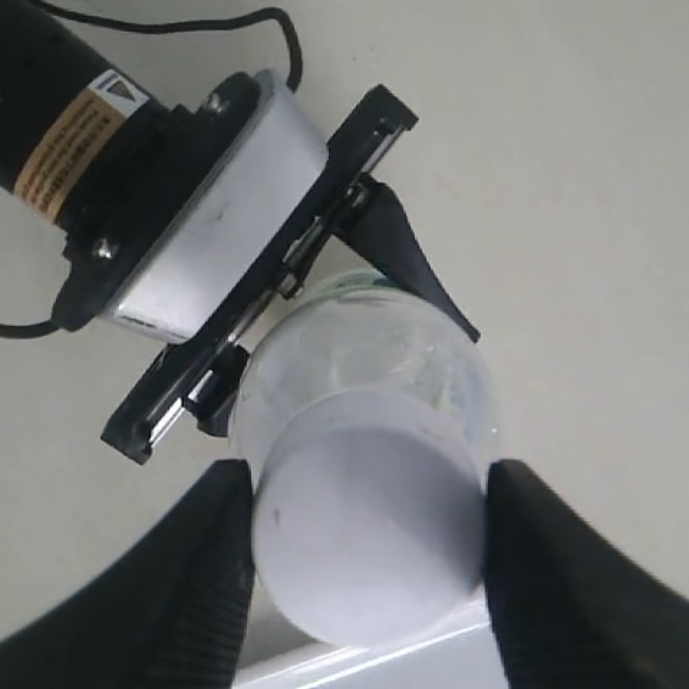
Prompt: How far should the end effector advance along its axis to be level with the label?
Response: Looks like 133 mm.

Prompt: What's the image-vertical offset of the label from the gripper's line in the wrist camera?
Response: The label is 56 mm up.

Prompt: Does the end effector have to travel left to line up with the label? Return a boolean.
Response: true

